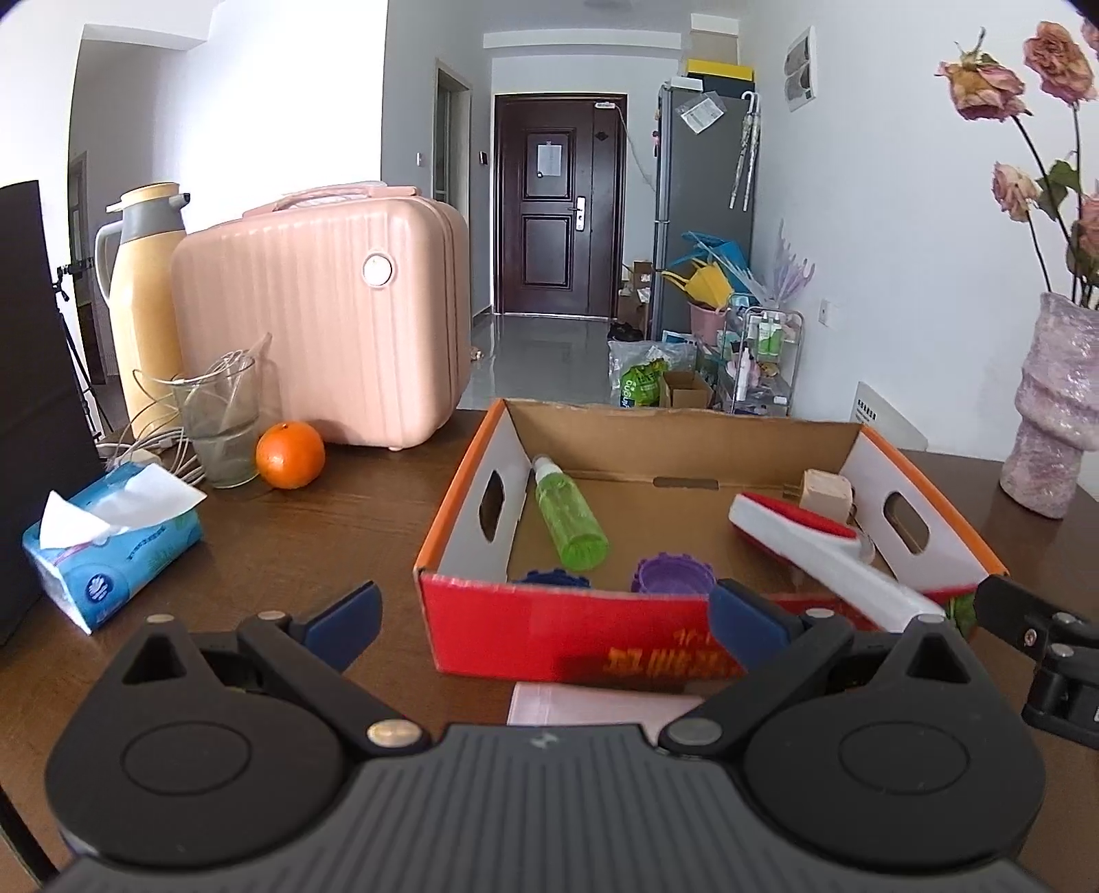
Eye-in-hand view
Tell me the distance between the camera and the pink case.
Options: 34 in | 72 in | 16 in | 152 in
16 in

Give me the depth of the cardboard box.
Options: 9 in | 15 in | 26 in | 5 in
9 in

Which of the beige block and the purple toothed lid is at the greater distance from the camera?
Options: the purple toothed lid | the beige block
the beige block

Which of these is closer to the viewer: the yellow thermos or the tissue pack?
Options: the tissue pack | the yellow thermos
the tissue pack

